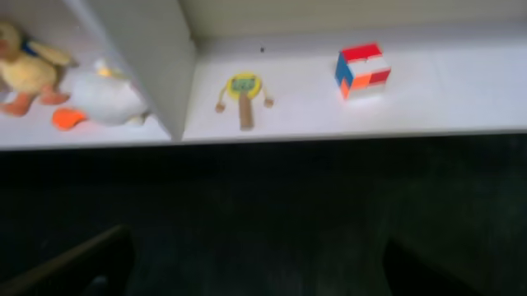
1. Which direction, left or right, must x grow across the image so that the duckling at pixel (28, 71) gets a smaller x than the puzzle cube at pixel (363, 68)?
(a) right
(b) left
(a) right
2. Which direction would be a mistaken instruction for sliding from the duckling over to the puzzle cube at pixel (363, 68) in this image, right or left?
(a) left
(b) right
(a) left
